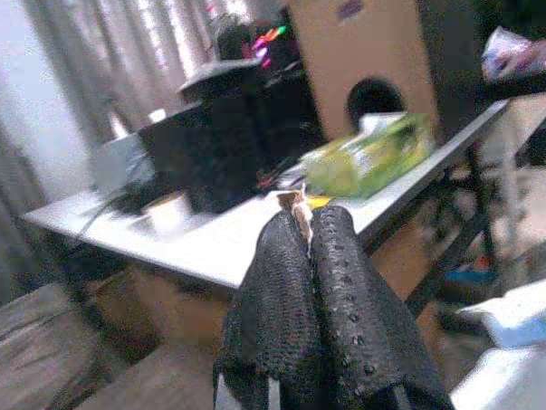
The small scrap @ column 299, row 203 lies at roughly 0.097 metres from the camera.
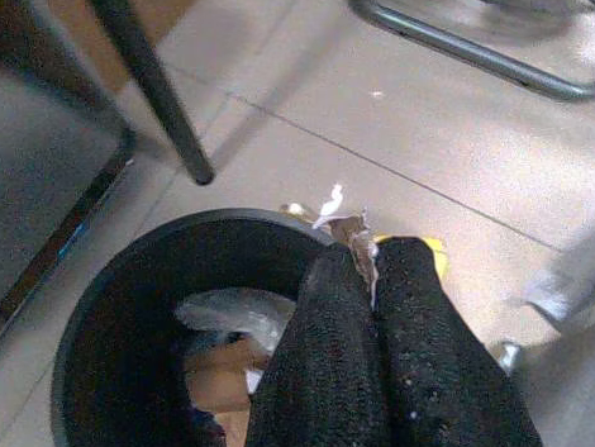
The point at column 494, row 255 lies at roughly 0.676 metres from the camera.
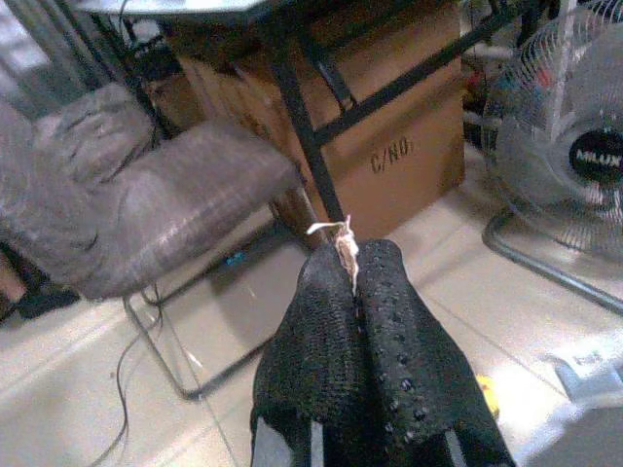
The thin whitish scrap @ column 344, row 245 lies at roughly 0.094 metres from the camera.
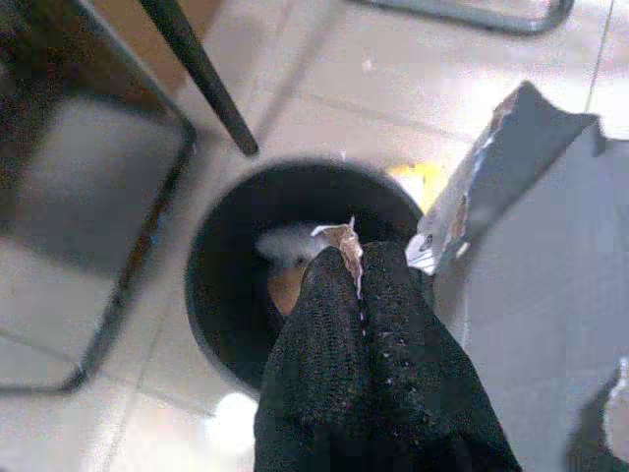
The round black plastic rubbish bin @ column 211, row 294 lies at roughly 0.439 metres from the camera.
